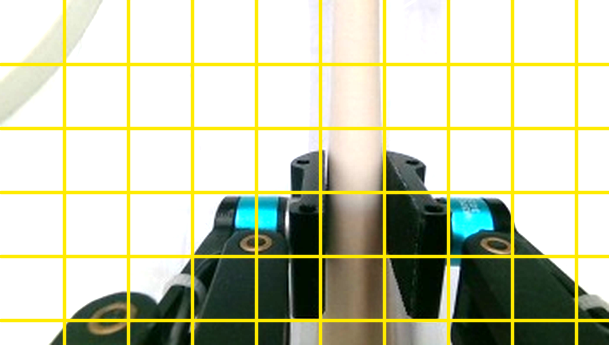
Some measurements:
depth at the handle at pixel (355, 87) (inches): 3.7
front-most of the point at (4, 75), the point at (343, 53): point at (343, 53)
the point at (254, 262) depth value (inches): 2.4
